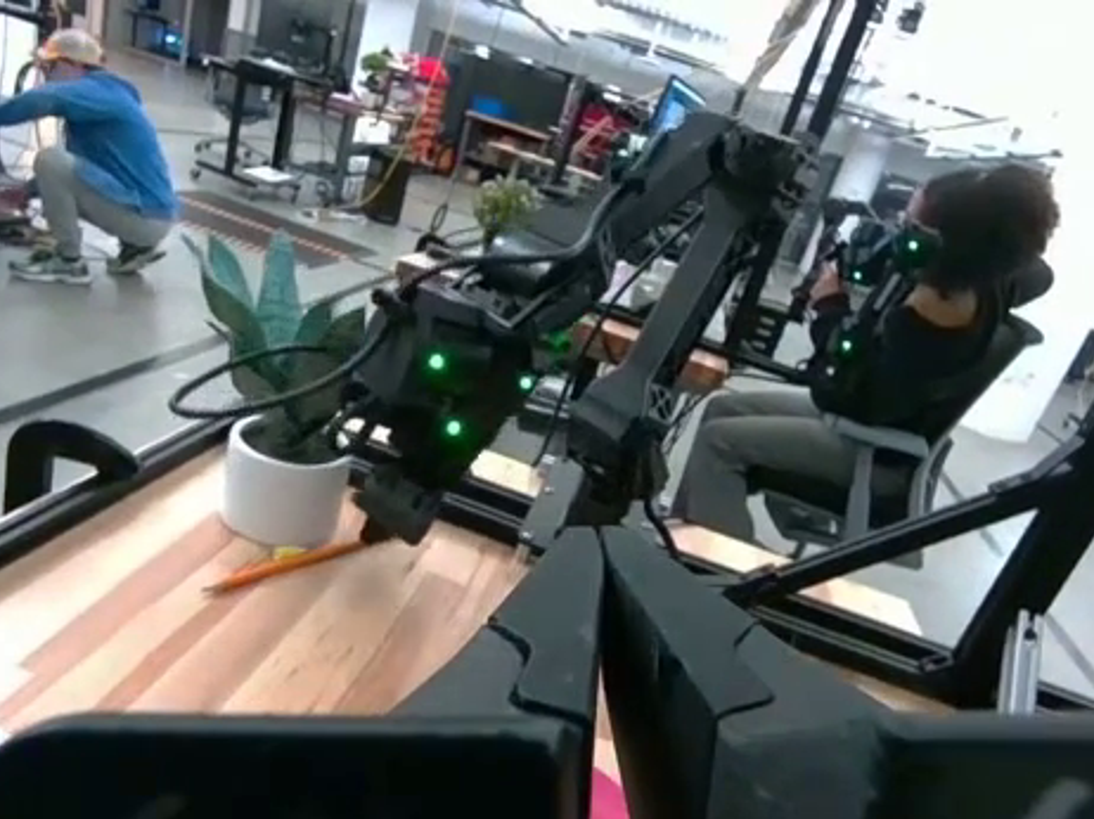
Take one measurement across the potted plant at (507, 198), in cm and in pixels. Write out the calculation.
Physical size ≈ 16.0 cm
Opposite edges: (479, 221), (527, 182)
Size in the image = √((527 - 479)² + (221 - 182)²) = 62 px
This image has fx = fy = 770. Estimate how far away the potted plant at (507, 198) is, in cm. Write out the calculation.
Distance from the camera = focal length · physical size / size in the image = 770 · 16.0 / 62 = 198.7 cm
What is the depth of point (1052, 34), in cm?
400.4
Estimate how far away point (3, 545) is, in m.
0.52
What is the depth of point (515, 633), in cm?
7.2
